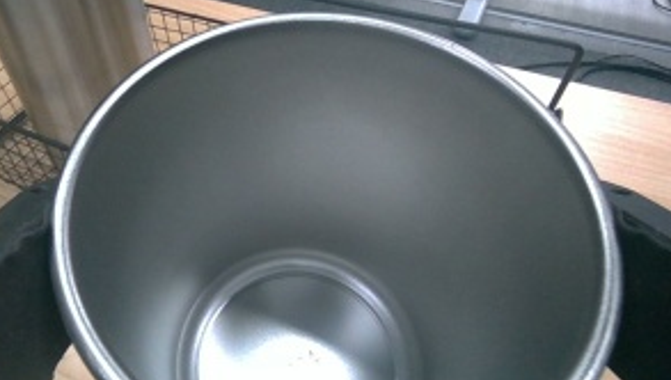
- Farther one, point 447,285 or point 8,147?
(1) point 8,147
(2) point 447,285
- 1
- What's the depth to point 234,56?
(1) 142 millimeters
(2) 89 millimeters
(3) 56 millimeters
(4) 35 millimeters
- 2
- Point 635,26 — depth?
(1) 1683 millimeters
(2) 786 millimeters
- 1
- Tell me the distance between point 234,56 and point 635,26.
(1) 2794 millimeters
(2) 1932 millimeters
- 2
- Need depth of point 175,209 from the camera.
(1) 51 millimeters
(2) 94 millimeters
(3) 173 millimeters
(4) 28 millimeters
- 2
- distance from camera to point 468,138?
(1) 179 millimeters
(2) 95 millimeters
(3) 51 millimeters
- 2
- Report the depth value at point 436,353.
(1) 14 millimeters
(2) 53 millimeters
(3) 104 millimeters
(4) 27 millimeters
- 3
